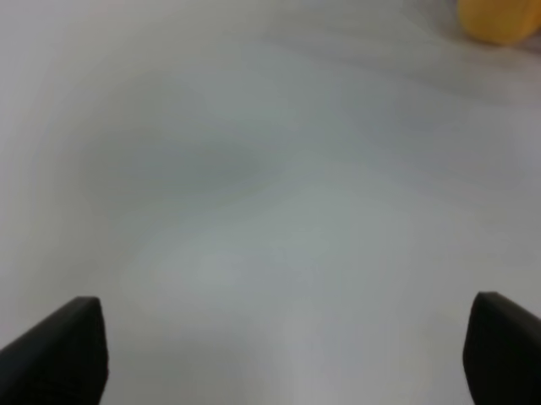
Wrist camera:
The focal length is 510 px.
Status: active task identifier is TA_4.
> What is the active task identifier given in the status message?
TA_4
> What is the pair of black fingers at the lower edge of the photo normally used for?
They are normally used for grasping and holding objects.
> Less than 0.7 meters between the lens and pixel (x=347, y=347)?
yes
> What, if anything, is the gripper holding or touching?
The gripper does not appear to be holding or touching anything.
> Which of the point seen at (x=500, y=22) and pixel (x=412, y=30) is the camera farther from?
pixel (x=412, y=30)
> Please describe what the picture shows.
The picture shows a blurry, pale grey surface with two dark gripper fingers at the lower corners and part of a yellow-orange object at the upper right.
